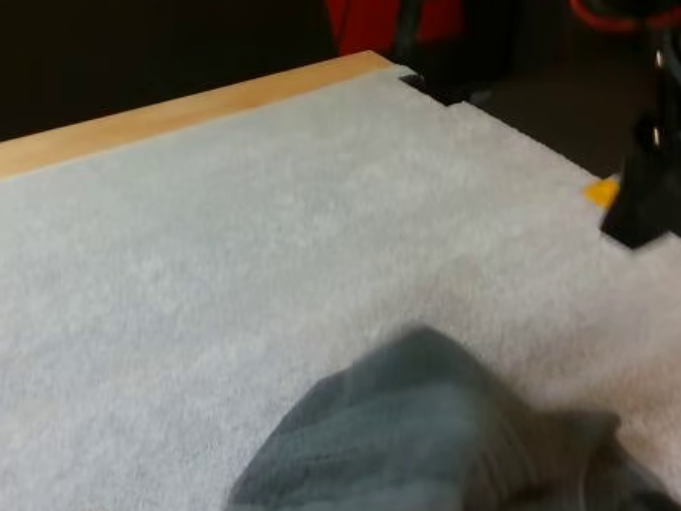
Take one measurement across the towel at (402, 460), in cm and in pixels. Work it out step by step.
Physical size ≈ 21.6 cm
Endpoints: (253, 460), (631, 460)
Apparent size = 631 − 253 = 378 px
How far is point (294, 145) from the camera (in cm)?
81.8
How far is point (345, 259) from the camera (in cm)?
68.9
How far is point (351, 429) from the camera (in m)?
0.50
